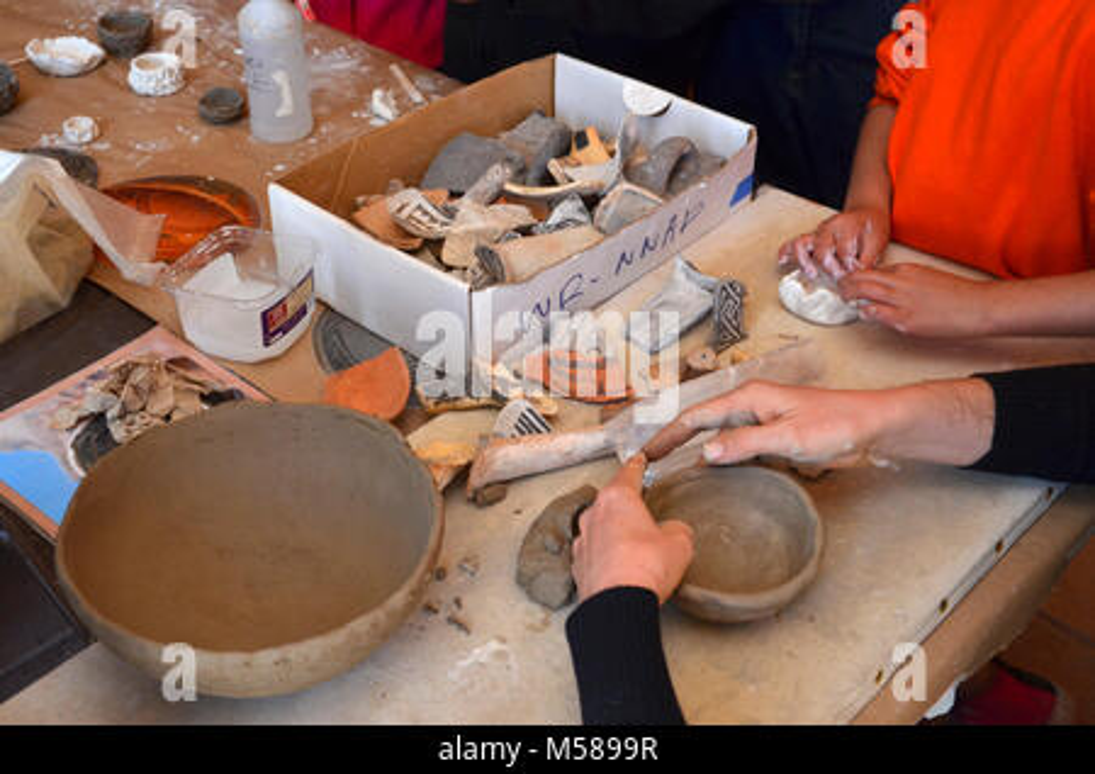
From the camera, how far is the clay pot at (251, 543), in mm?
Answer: approx. 1022 mm
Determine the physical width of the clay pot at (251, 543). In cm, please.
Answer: approx. 27.1 cm
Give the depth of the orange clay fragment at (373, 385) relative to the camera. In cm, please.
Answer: approx. 121.3 cm
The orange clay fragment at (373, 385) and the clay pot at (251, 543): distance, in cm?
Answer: approx. 23.1 cm
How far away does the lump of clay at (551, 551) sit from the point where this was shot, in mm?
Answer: approx. 1043 mm
